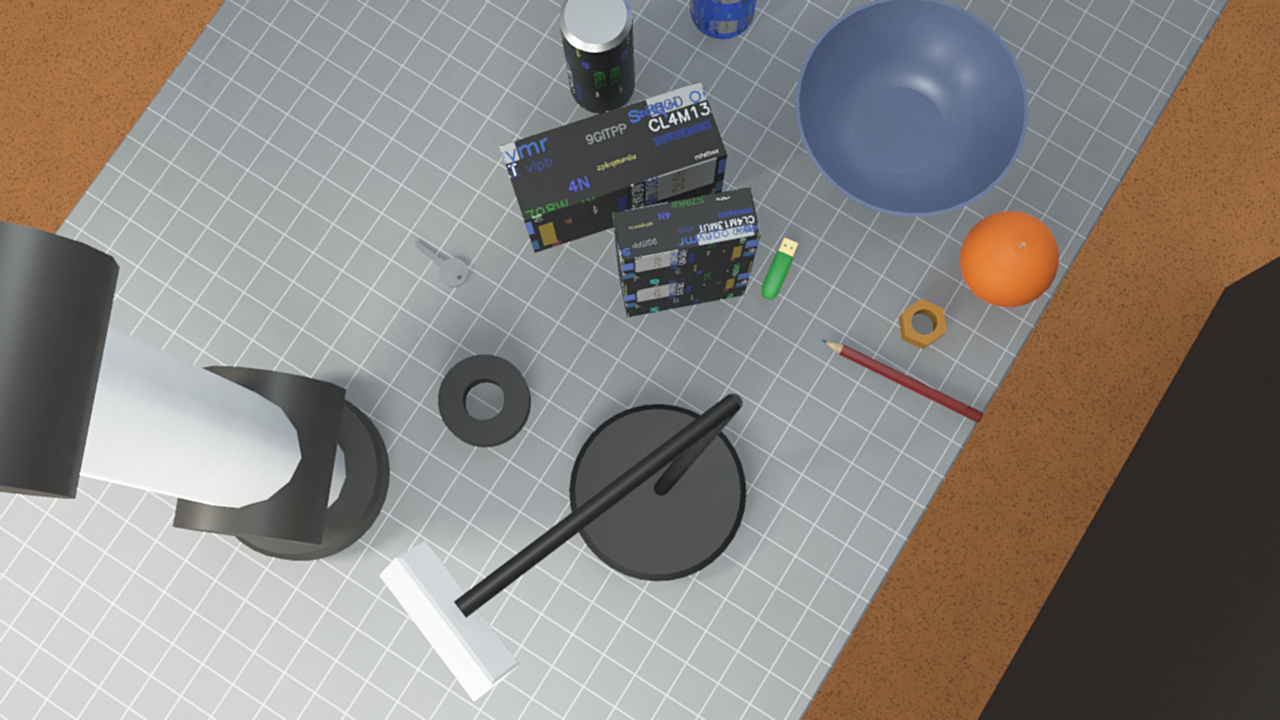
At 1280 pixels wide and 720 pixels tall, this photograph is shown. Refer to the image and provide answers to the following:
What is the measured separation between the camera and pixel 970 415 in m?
1.073

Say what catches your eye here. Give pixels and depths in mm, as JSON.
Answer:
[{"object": "plug", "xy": [778, 269], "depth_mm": 1093}, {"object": "bowl", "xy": [911, 107], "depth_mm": 1123}]

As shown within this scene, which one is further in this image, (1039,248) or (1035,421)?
(1035,421)

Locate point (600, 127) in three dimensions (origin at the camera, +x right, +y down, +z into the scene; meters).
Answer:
(-0.029, -0.172, 1.029)

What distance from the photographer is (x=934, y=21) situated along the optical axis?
1096 mm

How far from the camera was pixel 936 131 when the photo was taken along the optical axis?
111.9 cm

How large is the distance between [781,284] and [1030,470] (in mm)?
1020

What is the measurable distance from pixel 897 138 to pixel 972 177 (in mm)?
70

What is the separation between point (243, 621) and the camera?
105.8cm

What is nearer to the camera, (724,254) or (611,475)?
(724,254)

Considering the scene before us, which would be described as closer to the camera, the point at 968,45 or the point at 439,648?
the point at 439,648

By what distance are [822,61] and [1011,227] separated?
198mm

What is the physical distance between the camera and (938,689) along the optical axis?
1.932 metres

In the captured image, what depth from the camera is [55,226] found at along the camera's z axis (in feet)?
6.782

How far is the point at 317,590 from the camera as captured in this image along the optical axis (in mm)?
1062

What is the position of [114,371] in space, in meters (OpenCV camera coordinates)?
(-0.250, 0.005, 0.663)

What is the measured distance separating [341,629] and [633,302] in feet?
1.090

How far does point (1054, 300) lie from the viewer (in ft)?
6.660
